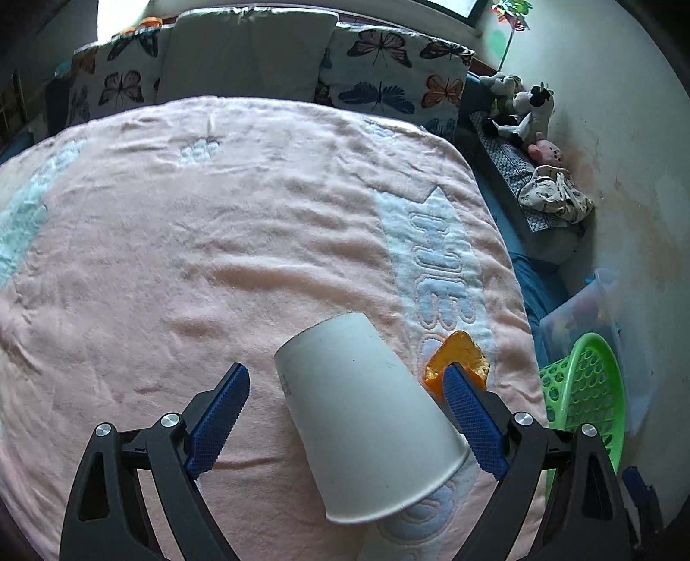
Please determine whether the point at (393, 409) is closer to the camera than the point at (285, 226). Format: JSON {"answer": true}
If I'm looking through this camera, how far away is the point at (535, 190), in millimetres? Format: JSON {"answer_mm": 663}
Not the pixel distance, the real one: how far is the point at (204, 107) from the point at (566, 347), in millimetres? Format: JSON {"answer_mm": 912}
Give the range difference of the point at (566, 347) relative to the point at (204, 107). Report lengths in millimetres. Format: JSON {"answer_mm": 271}
